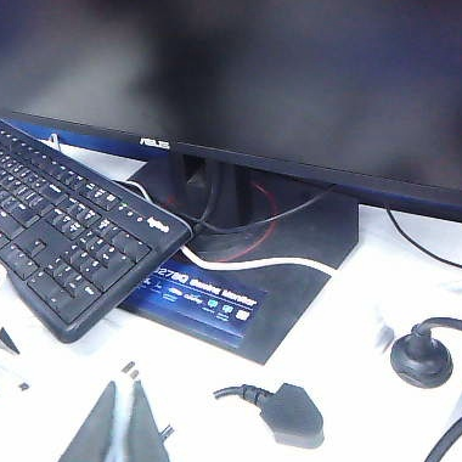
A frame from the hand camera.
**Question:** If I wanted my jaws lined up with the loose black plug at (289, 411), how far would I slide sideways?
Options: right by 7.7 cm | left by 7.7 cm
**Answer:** right by 7.7 cm

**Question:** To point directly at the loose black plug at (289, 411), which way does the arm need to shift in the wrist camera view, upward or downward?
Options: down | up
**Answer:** down

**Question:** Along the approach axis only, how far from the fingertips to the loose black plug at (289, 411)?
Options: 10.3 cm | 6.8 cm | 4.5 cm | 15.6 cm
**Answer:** 15.6 cm

